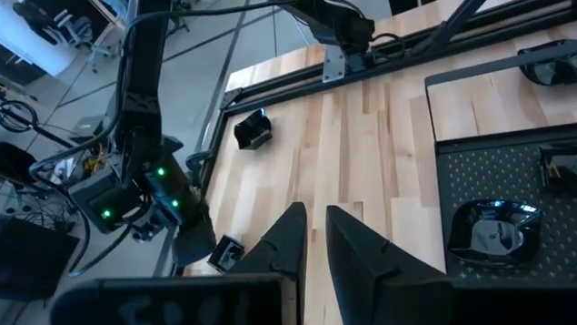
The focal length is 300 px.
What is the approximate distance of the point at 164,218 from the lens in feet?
1.43

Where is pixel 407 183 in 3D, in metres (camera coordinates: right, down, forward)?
(0.188, 0.033, 0.461)

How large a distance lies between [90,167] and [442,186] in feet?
10.81

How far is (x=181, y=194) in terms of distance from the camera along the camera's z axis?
430mm

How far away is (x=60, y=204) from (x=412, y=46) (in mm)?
3321

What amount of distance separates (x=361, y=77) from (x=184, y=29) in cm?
378.8

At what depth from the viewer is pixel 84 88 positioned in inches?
162.56

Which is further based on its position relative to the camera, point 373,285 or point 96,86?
point 96,86

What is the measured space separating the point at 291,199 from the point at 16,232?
2.57 metres

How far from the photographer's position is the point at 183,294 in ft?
0.12

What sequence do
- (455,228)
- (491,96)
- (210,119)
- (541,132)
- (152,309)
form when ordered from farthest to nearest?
(210,119)
(491,96)
(541,132)
(455,228)
(152,309)

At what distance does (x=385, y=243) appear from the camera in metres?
0.07

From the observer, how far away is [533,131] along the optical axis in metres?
0.41

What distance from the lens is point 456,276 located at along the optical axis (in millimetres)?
366

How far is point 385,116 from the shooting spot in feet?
1.79

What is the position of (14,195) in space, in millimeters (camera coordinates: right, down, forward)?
(-2776, 333, 2971)

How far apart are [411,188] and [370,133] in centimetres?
13.7

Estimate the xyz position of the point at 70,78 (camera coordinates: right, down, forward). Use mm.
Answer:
(-3502, -1342, 4711)

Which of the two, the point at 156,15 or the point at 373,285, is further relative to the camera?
the point at 156,15

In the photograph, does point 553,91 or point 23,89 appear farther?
point 23,89

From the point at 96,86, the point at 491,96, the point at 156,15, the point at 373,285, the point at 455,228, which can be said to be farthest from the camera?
the point at 96,86

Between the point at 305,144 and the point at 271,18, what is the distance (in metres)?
2.61

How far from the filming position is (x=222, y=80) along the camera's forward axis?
2658 mm
